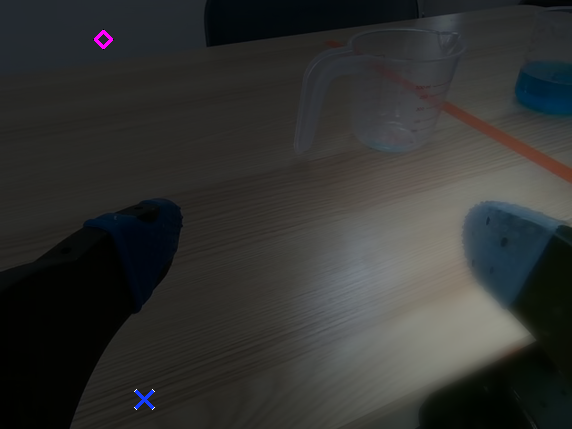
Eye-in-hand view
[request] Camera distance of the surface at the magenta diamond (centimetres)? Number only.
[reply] 81.9
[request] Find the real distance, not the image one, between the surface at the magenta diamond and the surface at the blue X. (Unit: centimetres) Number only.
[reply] 90.9
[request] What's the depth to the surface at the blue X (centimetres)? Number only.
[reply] 16.6
